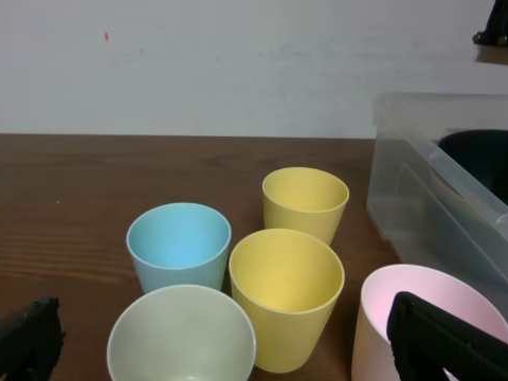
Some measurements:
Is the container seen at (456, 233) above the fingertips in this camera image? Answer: Yes.
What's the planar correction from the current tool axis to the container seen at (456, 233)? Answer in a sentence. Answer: Go 170 mm right and 61 mm down.
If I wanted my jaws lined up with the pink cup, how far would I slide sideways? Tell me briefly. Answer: Something like 137 mm right.
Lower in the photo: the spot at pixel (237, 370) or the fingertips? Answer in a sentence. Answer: In the photo, the spot at pixel (237, 370) appears lower than the fingertips.
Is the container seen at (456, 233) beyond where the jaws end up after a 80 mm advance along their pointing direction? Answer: yes
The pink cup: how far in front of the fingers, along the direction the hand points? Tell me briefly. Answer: 105 mm in the pointing direction.
